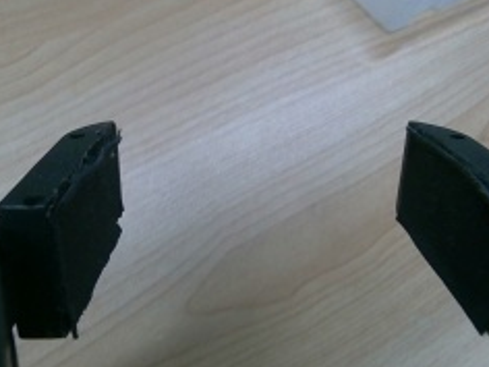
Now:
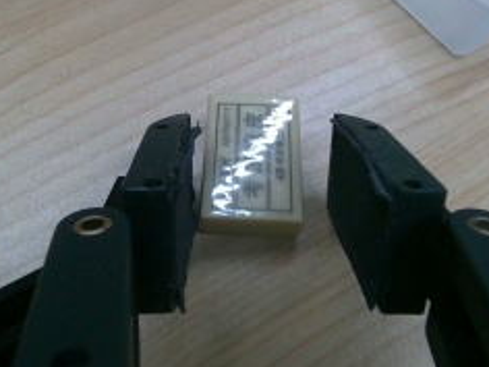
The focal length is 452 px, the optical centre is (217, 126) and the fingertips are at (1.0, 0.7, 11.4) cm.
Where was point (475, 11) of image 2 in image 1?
[397, 3]
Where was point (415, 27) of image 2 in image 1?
[362, 13]
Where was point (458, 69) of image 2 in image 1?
[390, 40]
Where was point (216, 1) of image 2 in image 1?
out of view
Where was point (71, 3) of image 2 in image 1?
[131, 1]
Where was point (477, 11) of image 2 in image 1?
[398, 3]
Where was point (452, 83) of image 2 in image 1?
[384, 49]
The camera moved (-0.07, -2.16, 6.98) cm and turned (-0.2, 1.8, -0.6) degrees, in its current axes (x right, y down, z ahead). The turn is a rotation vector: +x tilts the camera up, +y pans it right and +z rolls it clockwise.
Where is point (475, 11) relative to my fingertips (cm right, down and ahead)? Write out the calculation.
Match in image 1: (397, 3)
Lens distortion: small
Corrected for the turn = (397, 3) rotated by (0.2, -1.8, 0.6) degrees = (382, 5)
Shift in x = 382 - 475 = -93 px
Pixels from centre = 382 - 217 = 165 px
Depth = (focal length * move right - pixels from centre * move ahead) / shift = (452 * (-0.07) - 165 * 6.98) / (-93) = (-31.64 - 1151.7) / (-93) = -1183.34 / (-93) = 12.7 cm
Right of the camera = (x - centre x) * depth / focal length = (475 - 217) * 12.7 / 452 = 7.2 cm
Down from the camera = (y - centre y) * depth / focal length = (11 - 126) * 12.7 / 452 = -3.2 cm
From the fingertips = (right, down, depth) - fingertips = (7.2, -3.2, 12.7) - (1.0, 0.7, 11.4) = (6.2, -3.9, 1.3) cm
Would closing now pinch that exact spot? no
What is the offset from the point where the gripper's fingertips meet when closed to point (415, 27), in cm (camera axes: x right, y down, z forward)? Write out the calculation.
Match in image 1: (362, 13)
Lens distortion: small
Corrected for the turn = (362, 13) rotated by (0.2, -1.8, 0.6) degrees = (348, 14)
Shift in x = 348 - 415 = -67 px
Pixels from centre = 348 - 217 = 131 px
Depth = (focal length * move right - pixels from centre * move ahead) / shift = (452 * (-0.07) - 131 * 6.98) / (-67) = (-31.64 - 914.38) / (-67) = -946.02 / (-67) = 14.1 cm
Right of the camera = (x - centre x) * depth / focal length = (415 - 217) * 14.1 / 452 = 6.2 cm
Down from the camera = (y - centre y) * depth / focal length = (27 - 126) * 14.1 / 452 = -3.1 cm
From the fingertips = (right, down, depth) - fingertips = (6.2, -3.1, 14.1) - (1.0, 0.7, 11.4) = (5.2, -3.8, 2.7) cm
Would closing now pinch that exact spot? no
